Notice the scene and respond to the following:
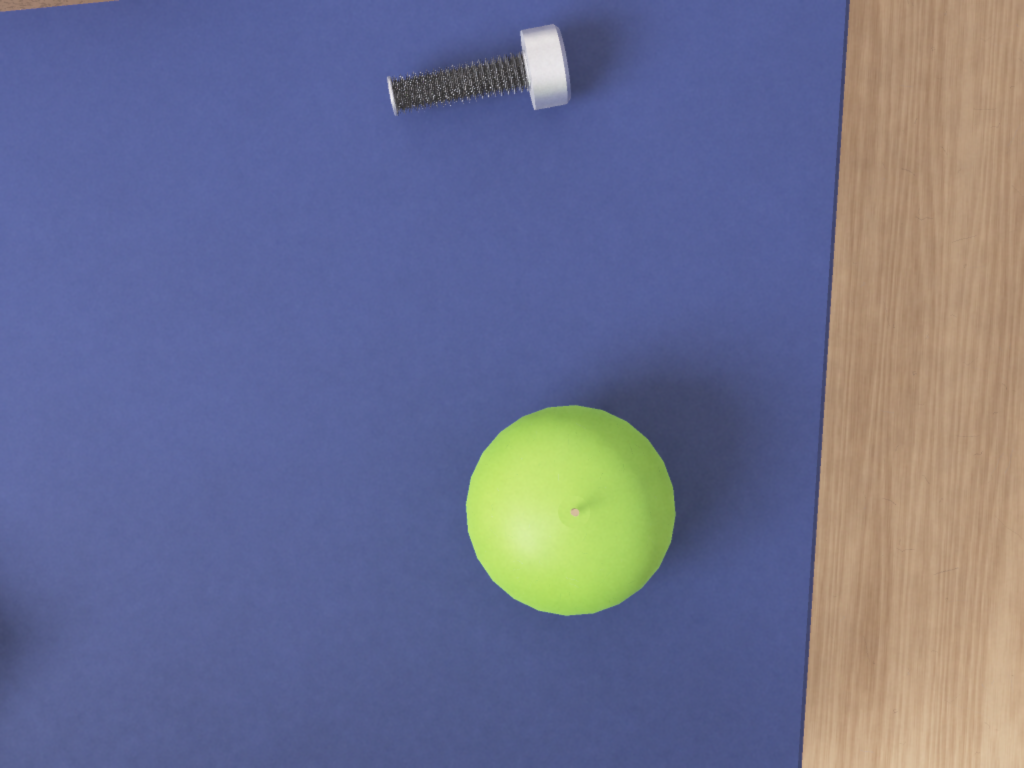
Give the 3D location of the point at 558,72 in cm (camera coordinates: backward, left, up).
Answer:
(-45.9, -1.7, 11.7)

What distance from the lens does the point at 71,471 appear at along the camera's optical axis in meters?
0.478

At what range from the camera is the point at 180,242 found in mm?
484

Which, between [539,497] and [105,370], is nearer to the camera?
[539,497]

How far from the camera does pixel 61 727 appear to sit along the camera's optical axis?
1.542 feet

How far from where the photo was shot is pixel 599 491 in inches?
16.04

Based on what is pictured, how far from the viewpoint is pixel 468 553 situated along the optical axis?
474mm

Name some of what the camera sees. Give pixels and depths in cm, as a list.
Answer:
- bolt (524, 70): 46.7 cm

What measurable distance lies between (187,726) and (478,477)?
156 mm

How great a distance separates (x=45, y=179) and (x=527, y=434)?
8.85 inches

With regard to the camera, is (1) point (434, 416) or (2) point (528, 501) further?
(1) point (434, 416)

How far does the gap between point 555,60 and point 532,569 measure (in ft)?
0.622

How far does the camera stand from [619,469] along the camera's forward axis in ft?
1.351

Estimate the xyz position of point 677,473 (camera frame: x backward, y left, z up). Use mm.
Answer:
(-475, -64, -35)

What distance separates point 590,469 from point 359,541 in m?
0.112

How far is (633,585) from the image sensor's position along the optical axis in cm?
42.2

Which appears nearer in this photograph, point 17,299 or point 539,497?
point 539,497

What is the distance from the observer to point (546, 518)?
16.01 inches
